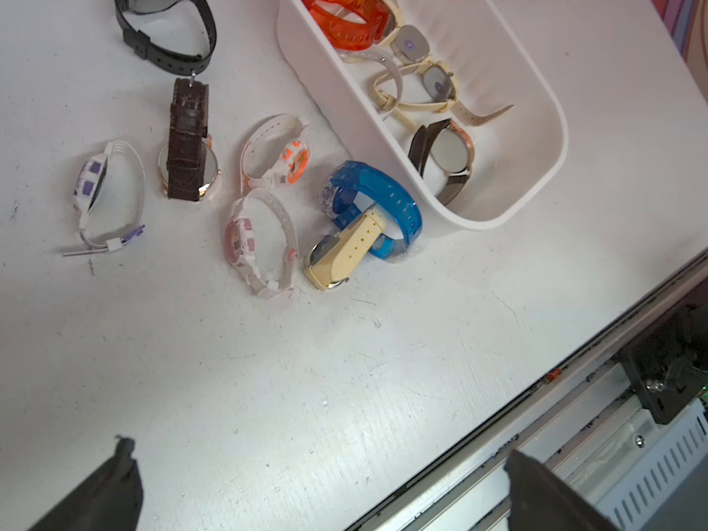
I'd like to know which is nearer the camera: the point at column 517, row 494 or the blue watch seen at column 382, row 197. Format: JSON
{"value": "point at column 517, row 494"}
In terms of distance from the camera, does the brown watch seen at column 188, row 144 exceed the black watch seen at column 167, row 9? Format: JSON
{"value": false}
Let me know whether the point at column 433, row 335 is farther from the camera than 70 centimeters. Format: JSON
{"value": false}
